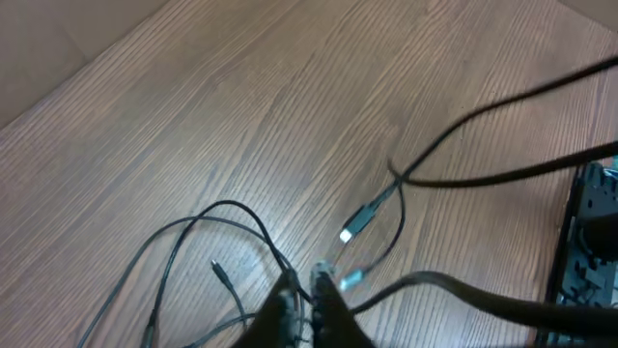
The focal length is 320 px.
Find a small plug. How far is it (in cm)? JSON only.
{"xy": [363, 216], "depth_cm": 44.2}
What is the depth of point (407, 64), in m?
0.566
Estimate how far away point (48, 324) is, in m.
0.340
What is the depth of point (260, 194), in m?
0.432
